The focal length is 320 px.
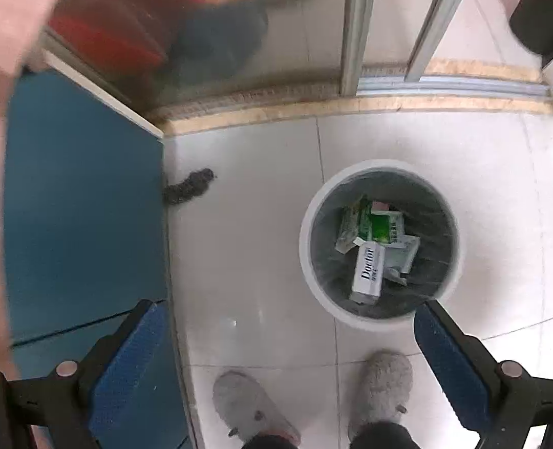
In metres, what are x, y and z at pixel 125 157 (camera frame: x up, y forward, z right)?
(0.115, 0.506, -0.271)

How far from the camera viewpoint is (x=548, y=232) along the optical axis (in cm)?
61.7

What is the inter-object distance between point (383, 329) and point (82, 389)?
16.43 inches

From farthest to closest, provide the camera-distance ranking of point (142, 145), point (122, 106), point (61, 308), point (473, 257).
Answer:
point (473, 257), point (142, 145), point (122, 106), point (61, 308)

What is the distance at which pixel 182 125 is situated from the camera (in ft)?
2.546

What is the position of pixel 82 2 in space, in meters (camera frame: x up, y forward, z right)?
(0.341, 0.332, -0.311)

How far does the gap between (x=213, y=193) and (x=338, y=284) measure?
394 mm

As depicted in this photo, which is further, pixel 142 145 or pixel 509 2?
pixel 509 2

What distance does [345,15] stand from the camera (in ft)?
1.364

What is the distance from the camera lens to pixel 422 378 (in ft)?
2.138

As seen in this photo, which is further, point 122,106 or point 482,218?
point 482,218

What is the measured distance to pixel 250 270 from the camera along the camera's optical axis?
72.4 centimetres

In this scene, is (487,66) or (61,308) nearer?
(61,308)

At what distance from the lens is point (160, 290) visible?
0.614m

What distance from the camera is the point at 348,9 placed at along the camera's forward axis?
1.297ft

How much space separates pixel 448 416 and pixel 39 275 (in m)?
0.923

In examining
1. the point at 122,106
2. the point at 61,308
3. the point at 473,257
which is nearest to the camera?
the point at 61,308

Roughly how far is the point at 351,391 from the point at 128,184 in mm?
671

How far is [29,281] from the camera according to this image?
0.897ft

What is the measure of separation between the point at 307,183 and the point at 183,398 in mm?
609

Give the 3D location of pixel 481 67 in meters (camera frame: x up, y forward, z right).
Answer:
(0.434, 0.664, 0.574)

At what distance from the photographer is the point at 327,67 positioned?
623mm

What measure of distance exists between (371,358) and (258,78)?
2.296 ft
